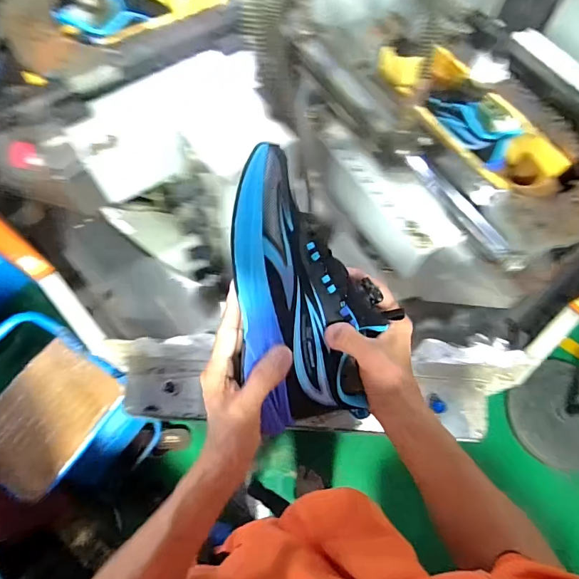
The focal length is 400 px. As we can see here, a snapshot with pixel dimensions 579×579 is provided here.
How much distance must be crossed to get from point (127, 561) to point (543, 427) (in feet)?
5.506

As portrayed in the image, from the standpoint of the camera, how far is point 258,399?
0.326 m

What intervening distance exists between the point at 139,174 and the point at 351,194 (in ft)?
1.315

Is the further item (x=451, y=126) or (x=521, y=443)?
(x=521, y=443)

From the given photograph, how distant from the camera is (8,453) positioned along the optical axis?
3.324 ft

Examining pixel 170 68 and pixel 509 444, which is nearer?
pixel 170 68

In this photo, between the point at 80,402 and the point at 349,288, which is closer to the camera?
the point at 349,288

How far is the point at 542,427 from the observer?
1520mm

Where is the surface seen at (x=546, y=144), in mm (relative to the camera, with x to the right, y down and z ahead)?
(484, -270, 759)

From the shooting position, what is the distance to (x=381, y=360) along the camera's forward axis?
0.354 meters

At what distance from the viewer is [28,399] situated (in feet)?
3.513

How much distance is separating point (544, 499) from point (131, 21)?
6.353ft

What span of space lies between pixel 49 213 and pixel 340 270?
0.835 meters

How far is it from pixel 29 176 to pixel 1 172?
101mm

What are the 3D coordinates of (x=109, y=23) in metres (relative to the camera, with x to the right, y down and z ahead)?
(-0.321, -0.473, 0.747)

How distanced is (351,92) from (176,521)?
65.9 cm

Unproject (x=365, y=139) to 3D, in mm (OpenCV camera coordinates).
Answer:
(138, -266, 730)

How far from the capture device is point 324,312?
1.158 ft

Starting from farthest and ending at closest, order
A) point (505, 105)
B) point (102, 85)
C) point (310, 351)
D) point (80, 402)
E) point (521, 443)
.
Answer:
point (521, 443) → point (80, 402) → point (505, 105) → point (102, 85) → point (310, 351)

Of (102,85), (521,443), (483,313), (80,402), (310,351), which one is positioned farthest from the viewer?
(521,443)

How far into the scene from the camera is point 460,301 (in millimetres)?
840

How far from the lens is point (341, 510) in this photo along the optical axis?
16.29 inches

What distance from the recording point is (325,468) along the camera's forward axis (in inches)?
56.44
